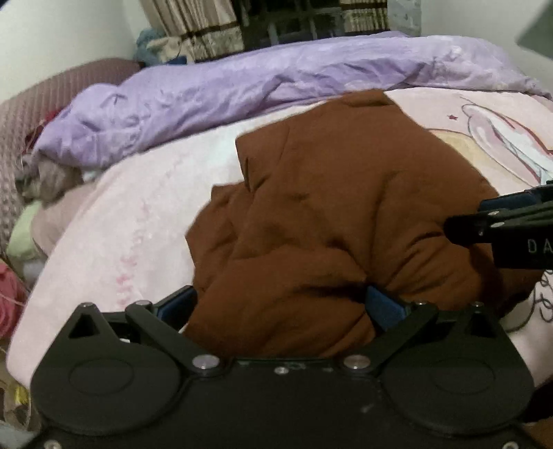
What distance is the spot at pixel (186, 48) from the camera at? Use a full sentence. The camera's distance to the spot at pixel (186, 48) comes out to 1.84 m.
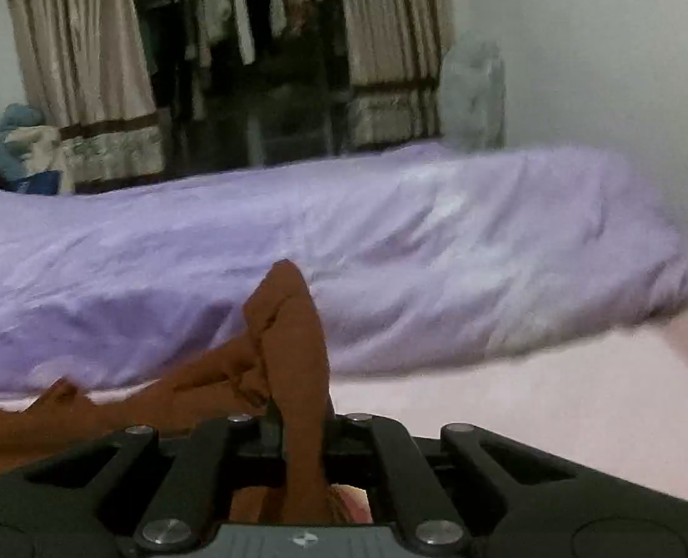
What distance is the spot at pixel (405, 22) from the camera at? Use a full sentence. The camera's distance to the spot at pixel (405, 22) comes out to 2.28 m.
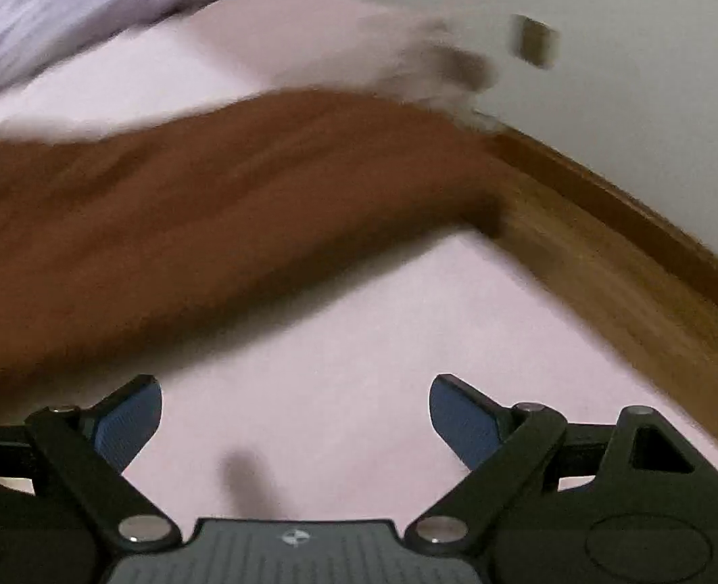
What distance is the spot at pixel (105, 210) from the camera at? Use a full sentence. The camera's distance to the spot at pixel (105, 210) comes out to 0.21 m.
